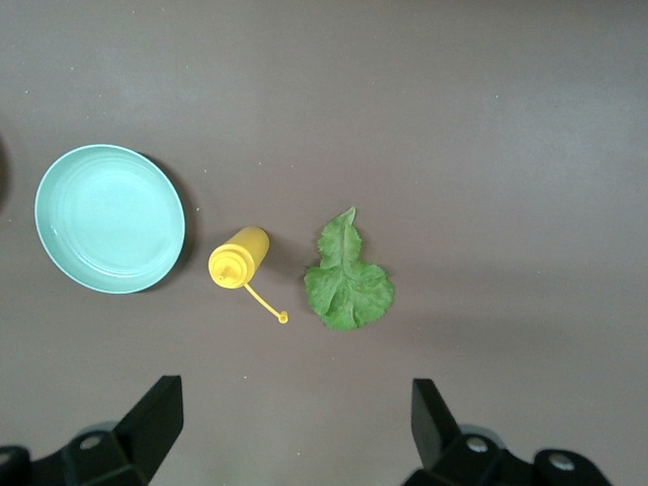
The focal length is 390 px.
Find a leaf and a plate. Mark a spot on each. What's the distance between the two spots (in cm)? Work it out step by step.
Leaf: pixel (349, 291), depth: about 54.0 cm
Plate: pixel (108, 210), depth: about 52.9 cm
Offset in the image plane: about 34.6 cm
Depth offset = 54.0 - 52.9 = 1.1 cm
Total distance = sqrt(offset in the image plane^2 + depth offset^2) = sqrt(34.6^2 + 1.1^2) = 34.6 cm
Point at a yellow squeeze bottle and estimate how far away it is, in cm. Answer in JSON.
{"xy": [235, 262], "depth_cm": 39.1}
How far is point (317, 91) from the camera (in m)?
0.50
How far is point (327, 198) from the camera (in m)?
0.53
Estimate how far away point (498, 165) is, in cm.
51.5
